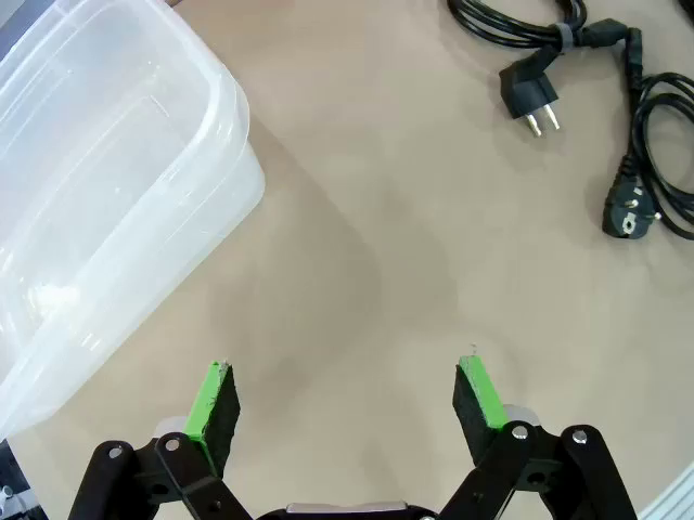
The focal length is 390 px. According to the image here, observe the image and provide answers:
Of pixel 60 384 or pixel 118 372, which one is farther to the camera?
pixel 118 372

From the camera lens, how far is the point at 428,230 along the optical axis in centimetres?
24.4

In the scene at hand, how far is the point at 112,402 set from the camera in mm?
260

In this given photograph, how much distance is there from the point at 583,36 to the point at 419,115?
0.15 metres

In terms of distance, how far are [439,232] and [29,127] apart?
330 millimetres

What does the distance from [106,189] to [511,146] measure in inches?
11.96

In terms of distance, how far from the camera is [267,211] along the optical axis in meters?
0.26

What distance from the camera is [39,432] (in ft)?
0.88

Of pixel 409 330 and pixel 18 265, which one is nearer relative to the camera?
pixel 409 330

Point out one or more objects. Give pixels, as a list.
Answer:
- clear plastic tub [108, 161]

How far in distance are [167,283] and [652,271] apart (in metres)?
0.33

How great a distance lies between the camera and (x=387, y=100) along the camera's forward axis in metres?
0.26

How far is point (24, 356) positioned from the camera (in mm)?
149

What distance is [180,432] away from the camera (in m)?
0.10

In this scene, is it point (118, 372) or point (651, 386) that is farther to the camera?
point (118, 372)

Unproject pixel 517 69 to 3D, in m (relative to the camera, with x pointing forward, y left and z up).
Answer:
(0.215, -0.111, 0.128)

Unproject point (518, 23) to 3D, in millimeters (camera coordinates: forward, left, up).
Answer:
(225, -125, 175)

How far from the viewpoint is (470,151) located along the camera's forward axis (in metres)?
0.25
